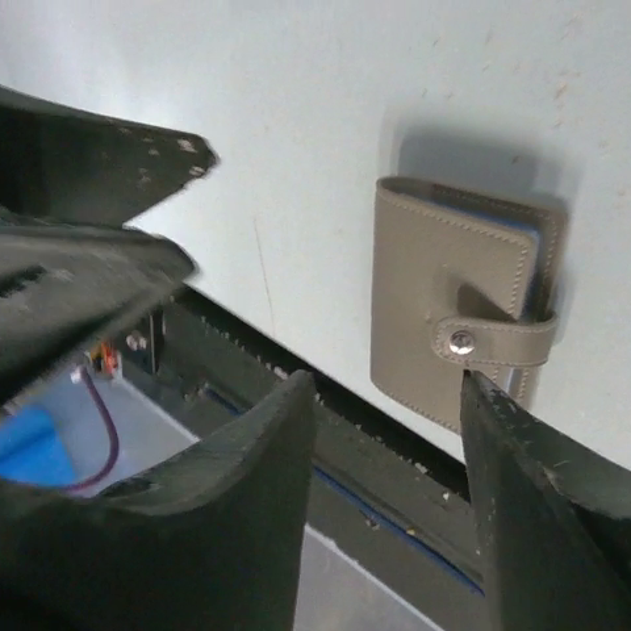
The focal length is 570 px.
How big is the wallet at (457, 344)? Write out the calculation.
Physical size ≈ 10.8 cm
Edge pixels: (450, 428), (472, 193)
Apparent size = √((472 - 450)² + (428 - 193)²) = 236 px
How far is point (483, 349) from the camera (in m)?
0.232
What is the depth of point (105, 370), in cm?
47.0
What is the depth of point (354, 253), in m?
0.277
